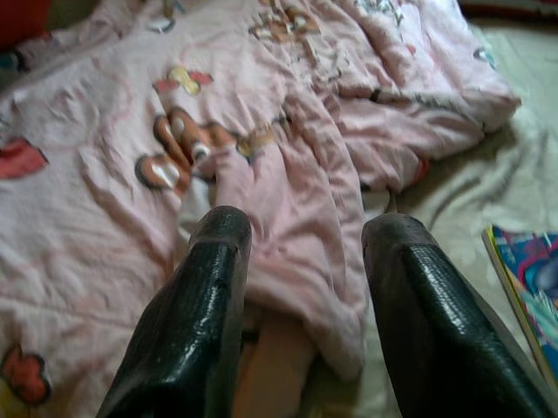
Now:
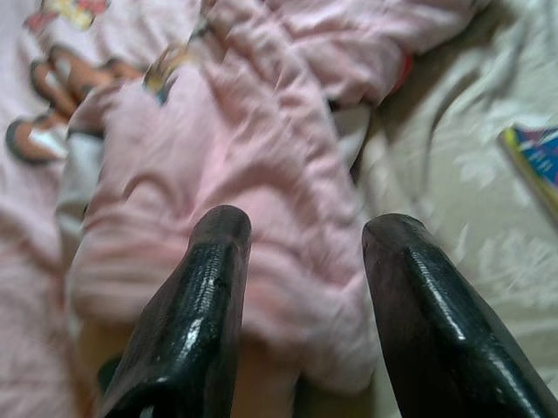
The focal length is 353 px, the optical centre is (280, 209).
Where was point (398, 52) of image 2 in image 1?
[416, 158]
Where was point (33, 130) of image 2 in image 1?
[152, 163]
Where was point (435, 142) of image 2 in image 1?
[436, 225]
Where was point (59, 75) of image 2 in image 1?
[174, 129]
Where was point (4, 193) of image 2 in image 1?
[132, 205]
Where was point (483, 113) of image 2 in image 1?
[476, 211]
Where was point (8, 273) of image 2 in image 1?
[132, 258]
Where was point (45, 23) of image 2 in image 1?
[169, 89]
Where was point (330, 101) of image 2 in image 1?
[362, 184]
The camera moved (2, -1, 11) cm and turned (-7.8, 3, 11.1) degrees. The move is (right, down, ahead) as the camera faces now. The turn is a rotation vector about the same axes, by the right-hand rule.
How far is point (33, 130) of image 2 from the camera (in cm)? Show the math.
Same point in image 1: (152, 163)
Lens distortion: small
Corrected for the turn = (152, 163) rotated by (7.8, -3, -11.1) degrees = (116, 141)
Shift in x = 116 − 33 = 83 px
Pixels from centre = 116 − 280 = -164 px
Depth = (focal length × move right − pixels from centre × move ahead) / shift = (353 × 2 − (-164) × 11) / 83 = (706 − (-1804)) / 83 = 2510 / 83 = 30.2 cm
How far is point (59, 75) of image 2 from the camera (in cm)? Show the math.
Same point in image 1: (174, 129)
Lens distortion: small
Corrected for the turn = (174, 129) rotated by (7.8, -3, -11.1) degrees = (130, 100)
Shift in x = 130 − 59 = 71 px
Pixels from centre = 130 − 280 = -150 px
Depth = (focal length × move right − pixels from centre × move ahead) / shift = (353 × 2 − (-150) × 11) / 71 = (706 − (-1650)) / 71 = 2356 / 71 = 33.2 cm
